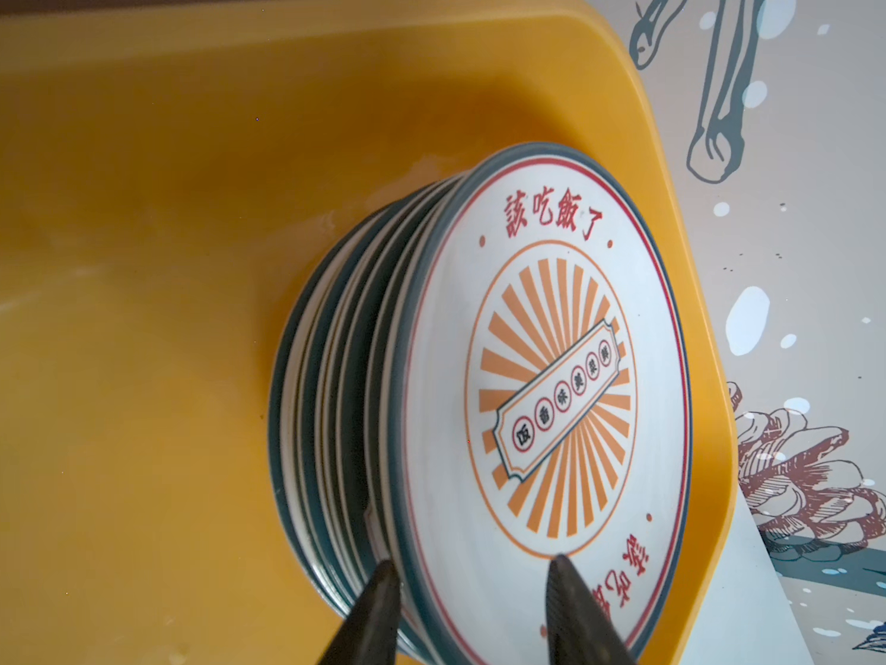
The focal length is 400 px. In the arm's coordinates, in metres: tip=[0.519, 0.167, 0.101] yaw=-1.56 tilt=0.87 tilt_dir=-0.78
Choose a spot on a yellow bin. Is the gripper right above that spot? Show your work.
Yellow bin: pixel (97, 288)
Spot straight below the gripper: (444, 565)
Gap right in the picture ≈ -0.072 m
Gap up in the picture ≈ 0.068 m
Picture right, in the arm's axes = (cos(yaw), sin(yaw)) = (cos(-1.56), sin(-1.56)) = (0.011, -1.000)
Picture up, in the arm's axes = (-sin(yaw), cos(yaw)) = (1.000, 0.011)
Move = gap right · picture right + gap up · picture up = -0.072 · (0.011, -1.000) + 0.068 · (1.000, 0.011) = (0.067, 0.073) m
Target = tip + move = (0.519, 0.167) + (0.067, 0.073) = (0.586, 0.240) m
Distance to move = √(0.067² + 0.073²) = 0.099 m
Lined up (within 0.02 m)? 0.099 ≥ 0.02, so no
